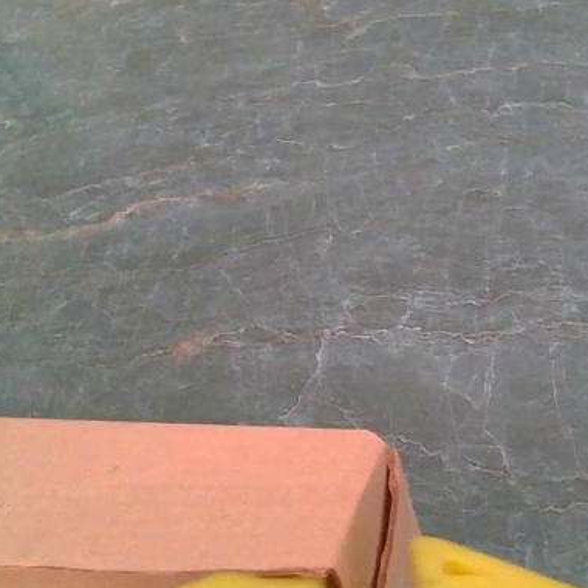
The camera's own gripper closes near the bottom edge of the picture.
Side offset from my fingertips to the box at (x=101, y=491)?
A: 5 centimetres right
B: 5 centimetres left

B

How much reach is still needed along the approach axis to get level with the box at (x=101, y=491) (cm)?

2 centimetres

